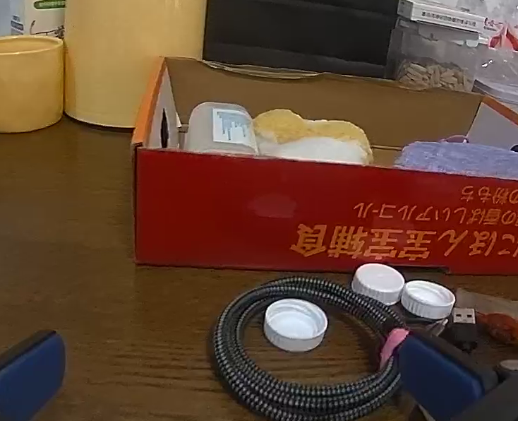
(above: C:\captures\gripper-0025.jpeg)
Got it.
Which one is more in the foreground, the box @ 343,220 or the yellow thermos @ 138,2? box
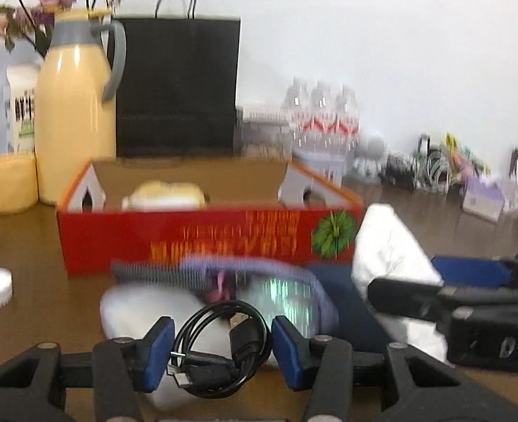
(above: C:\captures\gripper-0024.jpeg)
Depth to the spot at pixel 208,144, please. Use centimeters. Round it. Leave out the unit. 66
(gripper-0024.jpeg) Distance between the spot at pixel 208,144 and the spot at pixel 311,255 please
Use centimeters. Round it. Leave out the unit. 37
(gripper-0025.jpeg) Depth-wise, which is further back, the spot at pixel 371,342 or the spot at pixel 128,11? spot at pixel 128,11
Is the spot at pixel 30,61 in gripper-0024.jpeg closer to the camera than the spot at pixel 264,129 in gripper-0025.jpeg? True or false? False.
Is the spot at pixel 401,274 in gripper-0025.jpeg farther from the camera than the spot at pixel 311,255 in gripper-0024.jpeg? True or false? False.
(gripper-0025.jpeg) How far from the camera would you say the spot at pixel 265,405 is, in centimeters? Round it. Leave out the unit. 20
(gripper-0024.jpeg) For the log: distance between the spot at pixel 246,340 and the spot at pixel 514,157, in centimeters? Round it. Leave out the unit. 132
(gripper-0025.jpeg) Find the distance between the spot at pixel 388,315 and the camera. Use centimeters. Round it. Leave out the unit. 25
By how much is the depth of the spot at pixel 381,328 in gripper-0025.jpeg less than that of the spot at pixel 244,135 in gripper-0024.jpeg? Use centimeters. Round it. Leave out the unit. 42
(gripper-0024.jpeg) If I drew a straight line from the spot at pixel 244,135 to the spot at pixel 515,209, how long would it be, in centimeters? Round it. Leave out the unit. 78
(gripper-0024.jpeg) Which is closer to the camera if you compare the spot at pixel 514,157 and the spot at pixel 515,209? spot at pixel 515,209
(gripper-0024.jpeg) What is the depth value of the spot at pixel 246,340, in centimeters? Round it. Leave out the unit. 14
